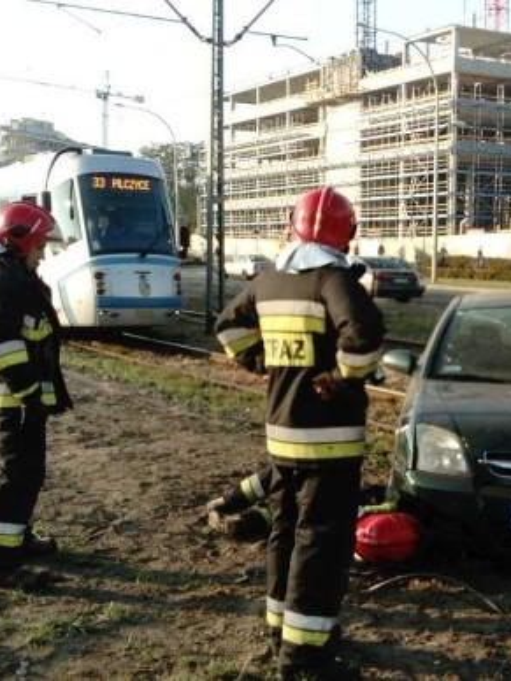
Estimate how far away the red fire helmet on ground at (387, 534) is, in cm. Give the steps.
Endpoints: (354, 538), (420, 538)
Physical size ≈ 32.0 cm
Size in the image = 420 - 354 = 66 px
Focal length ≈ 1030 px
Distance = focal length * physical size / size in the image = 1030 * 32.0 / 66 = 499.4 cm
